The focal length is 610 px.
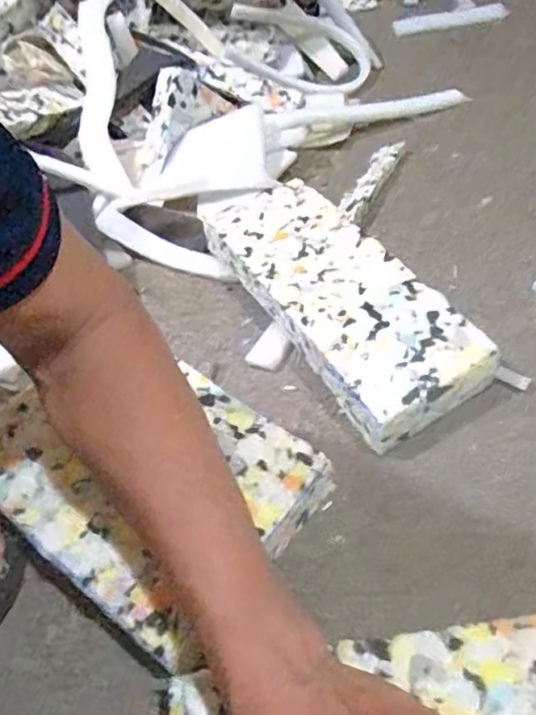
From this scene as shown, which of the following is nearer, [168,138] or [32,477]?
[32,477]

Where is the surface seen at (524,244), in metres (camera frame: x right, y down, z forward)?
(0.257, -0.113, 0.592)

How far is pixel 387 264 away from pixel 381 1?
812 mm

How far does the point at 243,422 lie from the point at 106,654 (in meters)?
0.171

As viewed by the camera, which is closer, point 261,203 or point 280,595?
point 280,595

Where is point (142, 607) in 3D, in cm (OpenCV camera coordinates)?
(-7.2, 14.6, 36.4)

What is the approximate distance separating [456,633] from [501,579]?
0.242ft

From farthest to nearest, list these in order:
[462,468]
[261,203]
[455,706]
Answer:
[261,203], [462,468], [455,706]

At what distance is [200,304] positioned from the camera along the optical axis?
1.992 feet

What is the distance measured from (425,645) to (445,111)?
70.1cm

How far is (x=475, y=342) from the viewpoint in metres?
0.458

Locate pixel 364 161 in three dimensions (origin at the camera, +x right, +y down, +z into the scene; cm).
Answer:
(11.9, -24.0, 73.7)

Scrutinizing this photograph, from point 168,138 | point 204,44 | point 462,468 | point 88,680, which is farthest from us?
point 204,44

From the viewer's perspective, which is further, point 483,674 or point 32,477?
point 32,477

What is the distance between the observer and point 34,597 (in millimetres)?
434

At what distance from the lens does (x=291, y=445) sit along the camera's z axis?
43.0cm

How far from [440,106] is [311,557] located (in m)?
0.657

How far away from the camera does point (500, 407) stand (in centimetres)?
47.0

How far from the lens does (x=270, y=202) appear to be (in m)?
0.626

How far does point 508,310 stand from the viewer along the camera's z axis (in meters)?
0.534

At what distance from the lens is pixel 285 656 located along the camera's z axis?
0.289m

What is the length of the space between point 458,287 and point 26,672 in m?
0.460

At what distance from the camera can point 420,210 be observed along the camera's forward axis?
654mm
